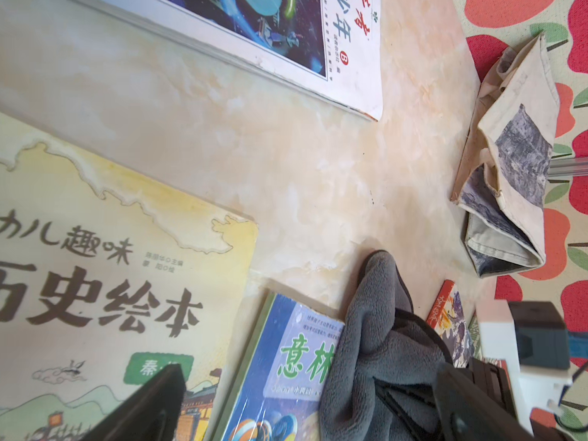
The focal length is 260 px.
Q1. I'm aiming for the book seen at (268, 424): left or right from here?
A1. left

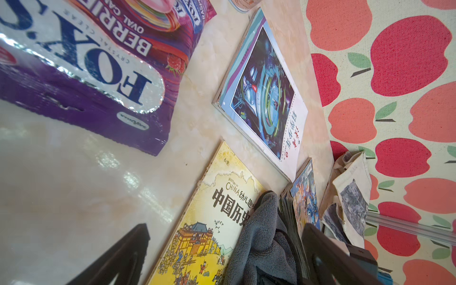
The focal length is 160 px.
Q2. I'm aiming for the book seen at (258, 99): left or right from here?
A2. right

